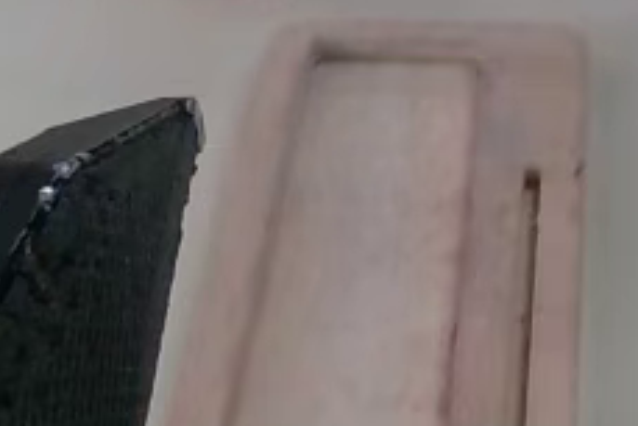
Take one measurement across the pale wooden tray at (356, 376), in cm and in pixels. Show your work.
Physical size ≈ 5.9 cm
Edge pixels: (180, 370), (576, 384)
Size in pixels = √((576 − 180)² + (384 − 370)²) = 396 px
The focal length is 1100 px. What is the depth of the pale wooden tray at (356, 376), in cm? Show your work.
Depth = focal length × physical size / size in pixels = 1100 × 5.9 / 396 = 16.4 cm
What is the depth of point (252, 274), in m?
0.174
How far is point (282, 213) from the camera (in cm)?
18.2
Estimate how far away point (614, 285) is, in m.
0.173
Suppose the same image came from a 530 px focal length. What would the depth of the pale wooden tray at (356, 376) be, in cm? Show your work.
Depth = focal length × physical size / size in pixels = 530 × 5.9 / 396 = 7.9 cm
